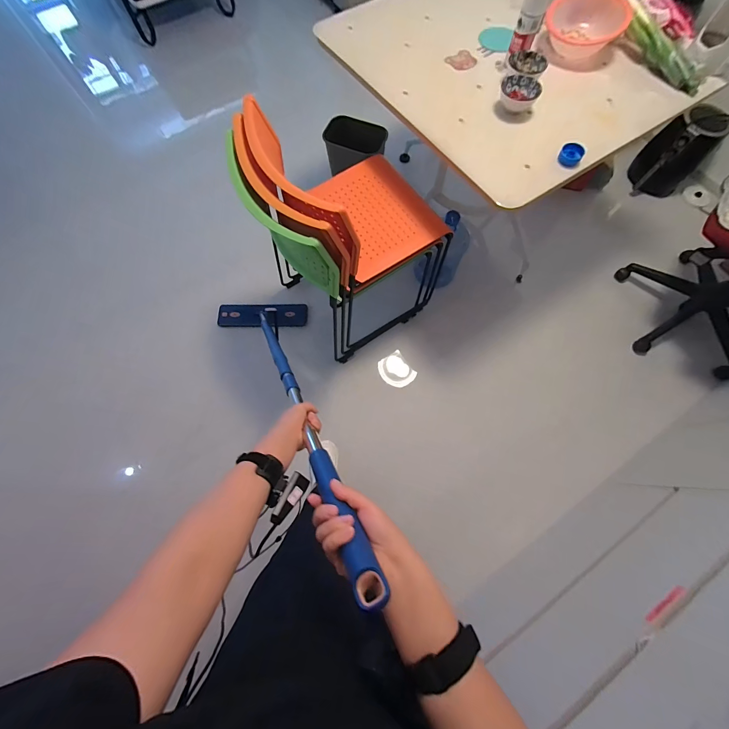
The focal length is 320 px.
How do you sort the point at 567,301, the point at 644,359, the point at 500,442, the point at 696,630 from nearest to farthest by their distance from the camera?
the point at 696,630 → the point at 500,442 → the point at 644,359 → the point at 567,301

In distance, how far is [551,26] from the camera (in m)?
1.008

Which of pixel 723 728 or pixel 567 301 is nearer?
pixel 723 728

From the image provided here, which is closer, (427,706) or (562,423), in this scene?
(427,706)

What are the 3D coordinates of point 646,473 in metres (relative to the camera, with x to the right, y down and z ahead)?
(1.110, 0.429, 1.246)

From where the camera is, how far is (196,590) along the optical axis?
11.45 inches

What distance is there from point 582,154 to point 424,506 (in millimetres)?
1413

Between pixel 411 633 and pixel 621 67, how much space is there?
1516 millimetres

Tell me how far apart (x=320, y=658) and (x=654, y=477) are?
1369mm

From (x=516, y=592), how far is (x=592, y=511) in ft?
1.314

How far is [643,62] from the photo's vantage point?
3.122ft

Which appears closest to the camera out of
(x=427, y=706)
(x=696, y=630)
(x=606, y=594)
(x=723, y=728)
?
(x=427, y=706)

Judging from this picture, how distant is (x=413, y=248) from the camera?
3.436 feet

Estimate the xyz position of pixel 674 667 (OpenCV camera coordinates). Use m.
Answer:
(0.558, 0.546, 0.571)

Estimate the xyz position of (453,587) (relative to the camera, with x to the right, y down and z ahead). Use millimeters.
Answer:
(364, 915, 1299)

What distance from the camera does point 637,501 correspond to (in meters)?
1.032

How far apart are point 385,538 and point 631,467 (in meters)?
1.472

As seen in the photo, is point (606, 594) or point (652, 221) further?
point (652, 221)

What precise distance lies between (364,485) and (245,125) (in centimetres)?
142.2

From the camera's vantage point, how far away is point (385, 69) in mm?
983

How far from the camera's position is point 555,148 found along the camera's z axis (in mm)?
869

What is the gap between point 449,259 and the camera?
4.745 feet

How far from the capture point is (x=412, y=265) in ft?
4.639
